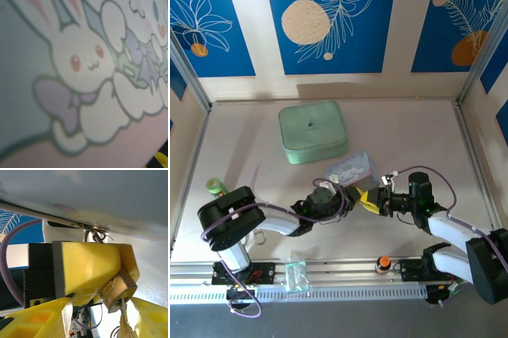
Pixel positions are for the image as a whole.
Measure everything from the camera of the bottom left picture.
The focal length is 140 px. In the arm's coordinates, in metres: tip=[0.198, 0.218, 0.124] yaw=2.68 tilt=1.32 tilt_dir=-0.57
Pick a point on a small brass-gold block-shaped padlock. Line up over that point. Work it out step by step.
Small brass-gold block-shaped padlock: at (119, 288)
Spot straight below the gripper: (101, 303)
Error right in the picture ≈ 0.013 m
Error up in the picture ≈ 0.019 m
Picture right, in the arm's axes = (cos(yaw), sin(yaw)) = (cos(2.68), sin(2.68)) = (-0.895, 0.445)
Picture up, in the arm's axes = (-sin(yaw), cos(yaw)) = (-0.445, -0.895)
Move = error right × picture right + error up × picture up = 0.013 × (-0.895, 0.445) + 0.019 × (-0.445, -0.895) = (-0.020, -0.011) m
New position = tip + move = (0.198, 0.218) + (-0.020, -0.011) = (0.178, 0.207) m
Length of the move = √((-0.020)² + (-0.011)²) = 0.023 m
Lined up to begin with (within 0.02 m)? 0.023 ≥ 0.02, so no
